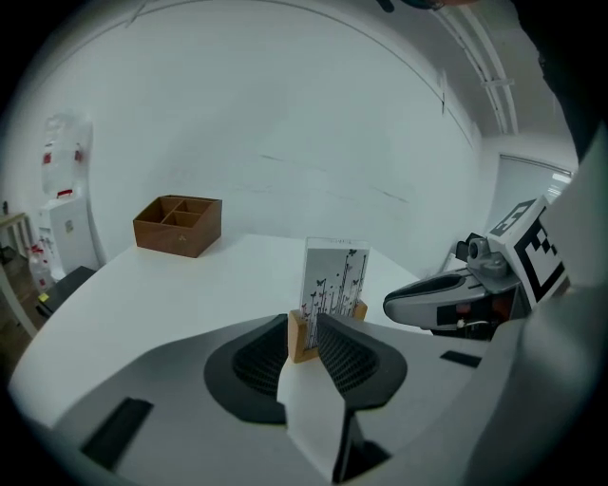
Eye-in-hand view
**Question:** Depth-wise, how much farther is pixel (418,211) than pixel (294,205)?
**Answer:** 23.9 centimeters

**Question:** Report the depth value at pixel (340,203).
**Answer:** 74.7 centimeters

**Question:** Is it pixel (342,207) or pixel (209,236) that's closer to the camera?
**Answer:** Pixel (209,236)

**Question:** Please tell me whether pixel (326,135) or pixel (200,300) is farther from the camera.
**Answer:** Pixel (326,135)

